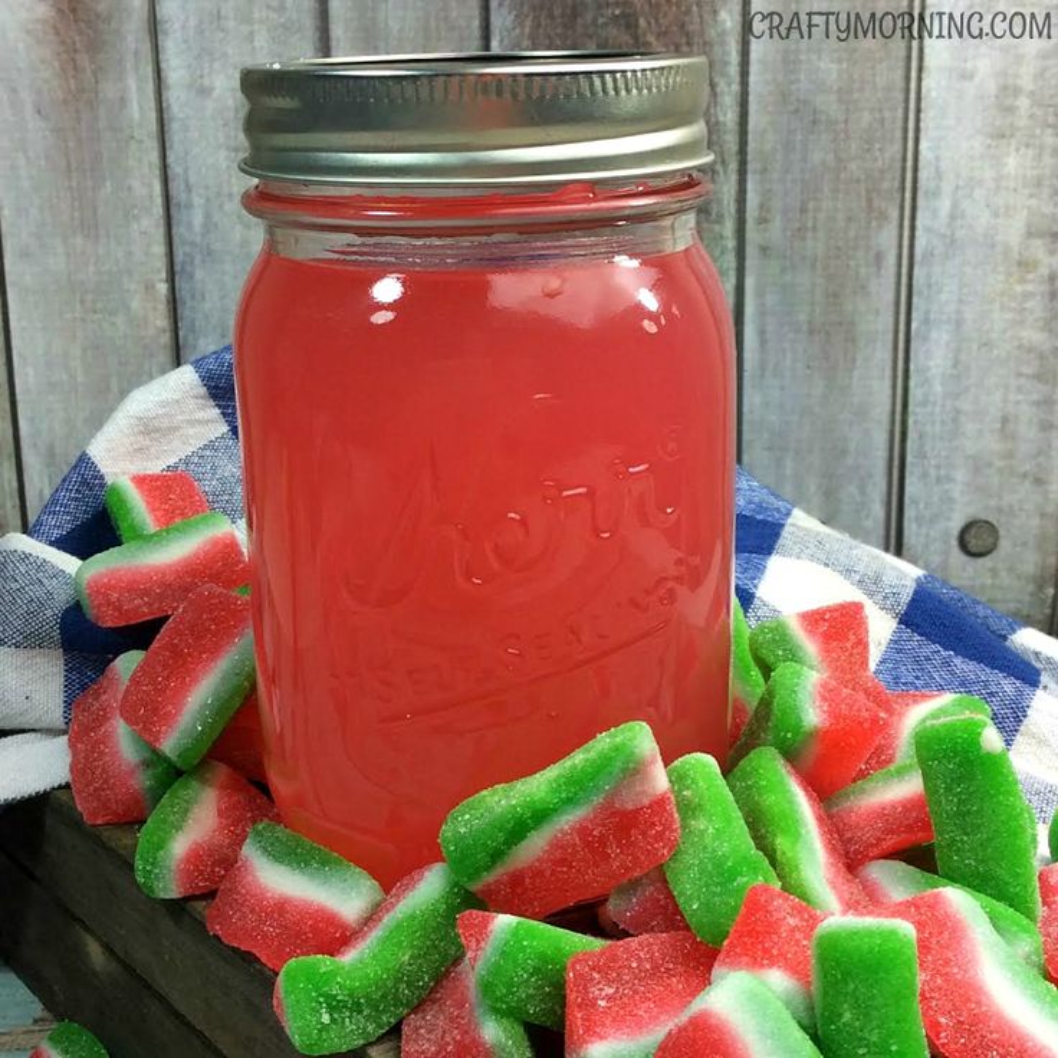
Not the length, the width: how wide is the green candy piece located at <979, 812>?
1.5cm
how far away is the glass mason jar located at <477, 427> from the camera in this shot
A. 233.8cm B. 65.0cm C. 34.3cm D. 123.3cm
C.
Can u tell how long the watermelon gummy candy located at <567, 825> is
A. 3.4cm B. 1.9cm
A.
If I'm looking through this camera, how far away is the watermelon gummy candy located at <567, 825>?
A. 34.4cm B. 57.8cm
A.
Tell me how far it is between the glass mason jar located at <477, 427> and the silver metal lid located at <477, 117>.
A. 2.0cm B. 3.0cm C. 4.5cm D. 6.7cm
C.
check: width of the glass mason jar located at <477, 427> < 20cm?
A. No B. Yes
B.
